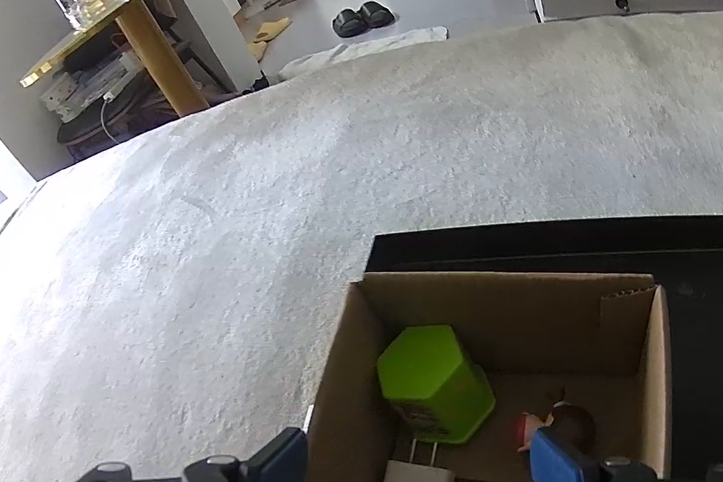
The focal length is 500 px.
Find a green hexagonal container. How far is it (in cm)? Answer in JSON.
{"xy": [431, 383], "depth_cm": 24.8}
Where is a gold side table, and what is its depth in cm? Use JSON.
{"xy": [158, 56], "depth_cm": 86.4}
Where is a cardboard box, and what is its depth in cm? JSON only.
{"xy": [495, 306], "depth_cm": 24.6}
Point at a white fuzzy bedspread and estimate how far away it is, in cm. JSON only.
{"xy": [360, 171], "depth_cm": 49.2}
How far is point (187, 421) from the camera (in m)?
0.365
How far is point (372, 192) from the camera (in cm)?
46.4
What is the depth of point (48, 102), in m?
1.176
